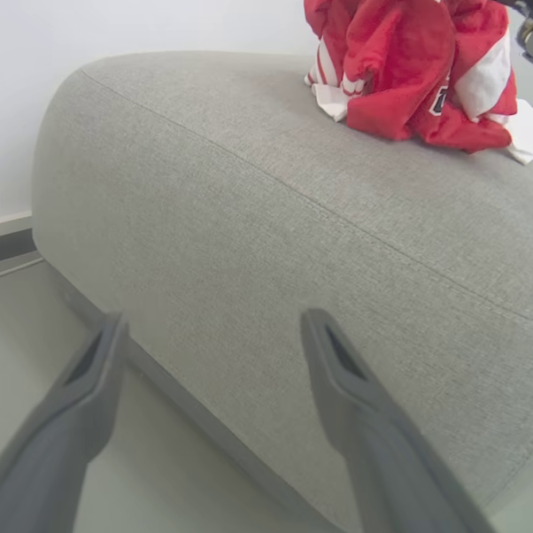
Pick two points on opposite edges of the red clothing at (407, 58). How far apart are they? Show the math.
True span: about 16.6 cm
Opposite edges: (315, 58), (510, 58)
Span in the image = 510 - 315 = 195 px
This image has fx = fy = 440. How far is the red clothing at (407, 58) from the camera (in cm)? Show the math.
Depth = focal length * true span / span in the image = 440 * 16.6 / 195 = 37.5 cm
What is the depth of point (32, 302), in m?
0.641
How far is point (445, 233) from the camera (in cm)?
29.3
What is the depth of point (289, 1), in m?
0.841
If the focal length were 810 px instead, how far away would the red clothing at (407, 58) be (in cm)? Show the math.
Depth = focal length * true span / span in the image = 810 * 16.6 / 195 = 69.0 cm
